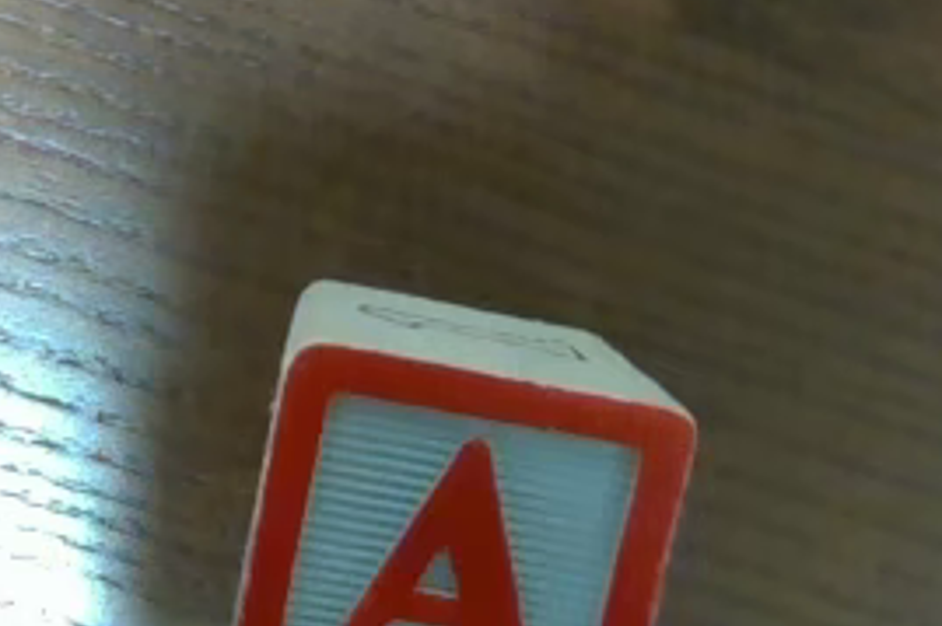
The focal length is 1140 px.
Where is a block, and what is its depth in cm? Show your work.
Pixel: (474, 470)
Opposite edges: (259, 498), (661, 578)
Apparent size = sqrt((661 - 259)^2 + (578 - 498)^2) = 410 px
Real size: about 2.9 cm
Distance = focal length * real size / apparent size = 1140 * 2.9 / 410 = 8.1 cm
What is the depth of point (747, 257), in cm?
10.9
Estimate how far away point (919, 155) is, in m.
0.108
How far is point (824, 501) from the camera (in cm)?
11.4
